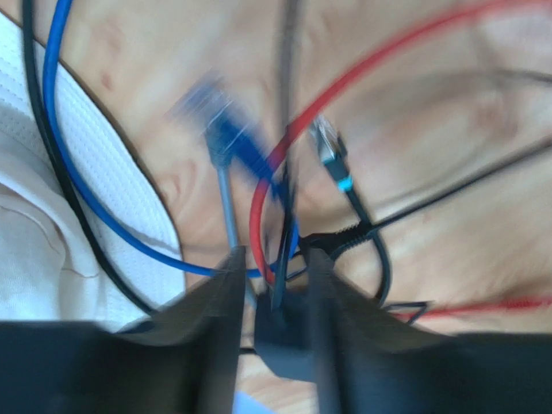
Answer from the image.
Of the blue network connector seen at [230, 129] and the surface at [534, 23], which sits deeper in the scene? It would be the blue network connector seen at [230, 129].
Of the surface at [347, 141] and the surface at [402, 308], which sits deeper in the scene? It would be the surface at [402, 308].
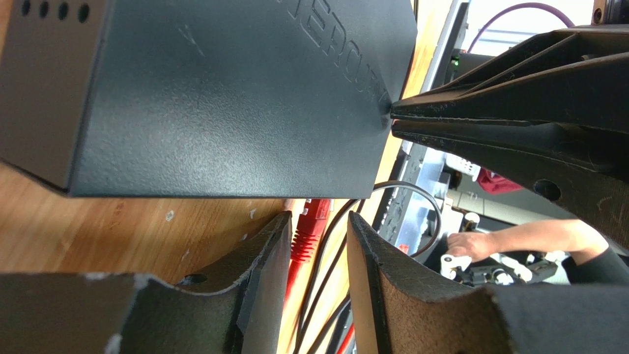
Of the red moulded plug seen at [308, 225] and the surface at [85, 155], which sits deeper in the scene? It would be the red moulded plug seen at [308, 225].
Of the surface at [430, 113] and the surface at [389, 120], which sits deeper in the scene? It would be the surface at [389, 120].
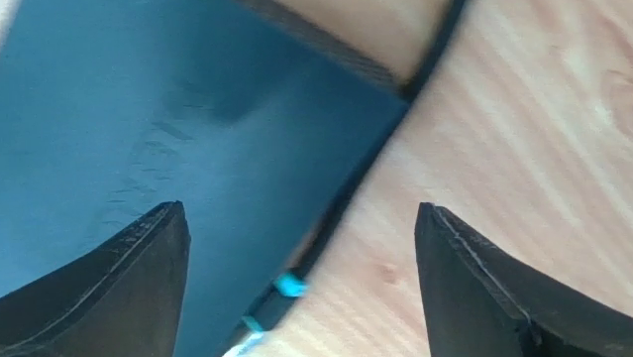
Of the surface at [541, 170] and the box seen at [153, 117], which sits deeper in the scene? It would be the surface at [541, 170].
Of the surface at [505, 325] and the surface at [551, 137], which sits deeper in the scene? It would be the surface at [551, 137].
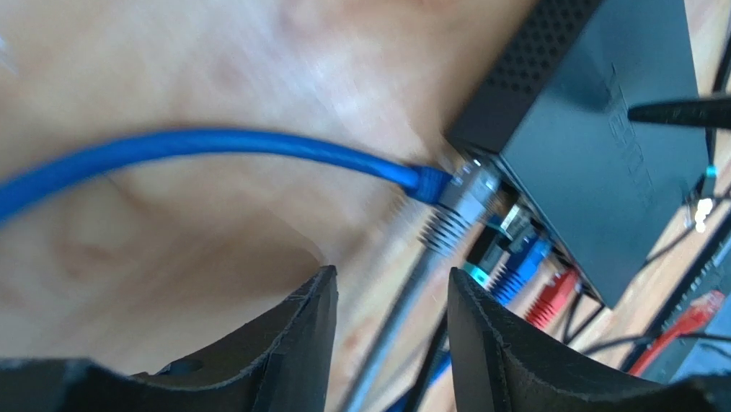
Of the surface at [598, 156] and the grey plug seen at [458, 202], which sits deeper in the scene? It would be the surface at [598, 156].
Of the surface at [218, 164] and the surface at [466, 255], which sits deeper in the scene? It would be the surface at [466, 255].
